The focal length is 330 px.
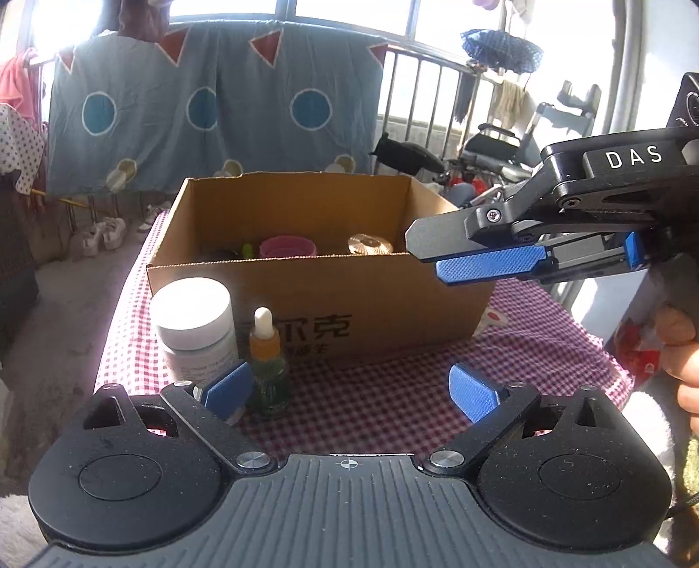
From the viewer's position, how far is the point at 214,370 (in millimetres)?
178

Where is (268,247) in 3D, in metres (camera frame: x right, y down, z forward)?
(-0.103, -0.051, 0.395)

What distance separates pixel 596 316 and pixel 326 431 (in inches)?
46.87

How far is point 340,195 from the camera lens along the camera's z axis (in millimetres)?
413

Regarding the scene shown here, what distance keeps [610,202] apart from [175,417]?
0.149m

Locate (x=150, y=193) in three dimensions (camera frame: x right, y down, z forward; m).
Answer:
(-0.980, -0.460, 1.336)

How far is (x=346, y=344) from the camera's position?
279 mm

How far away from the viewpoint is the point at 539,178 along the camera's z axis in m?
0.090

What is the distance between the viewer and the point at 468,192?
1.116 metres

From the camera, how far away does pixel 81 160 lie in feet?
3.489

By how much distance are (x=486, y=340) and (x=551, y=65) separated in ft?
6.479

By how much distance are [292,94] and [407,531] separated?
1.594m

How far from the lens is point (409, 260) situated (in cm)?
24.2

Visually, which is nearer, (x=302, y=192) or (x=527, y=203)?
(x=527, y=203)

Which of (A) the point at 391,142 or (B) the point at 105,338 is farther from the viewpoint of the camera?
(A) the point at 391,142

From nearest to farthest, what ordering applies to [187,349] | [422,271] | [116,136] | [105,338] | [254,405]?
[187,349] → [254,405] → [422,271] → [105,338] → [116,136]

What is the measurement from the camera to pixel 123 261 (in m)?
1.129

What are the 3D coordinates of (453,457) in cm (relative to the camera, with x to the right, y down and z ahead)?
(2.2, 3.7, 6.2)

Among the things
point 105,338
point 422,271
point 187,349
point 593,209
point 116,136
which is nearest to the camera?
point 593,209

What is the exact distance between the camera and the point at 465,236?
129 mm

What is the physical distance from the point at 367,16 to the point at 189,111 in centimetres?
108.8

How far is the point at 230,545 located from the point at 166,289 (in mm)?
171

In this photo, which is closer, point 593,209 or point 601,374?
point 593,209
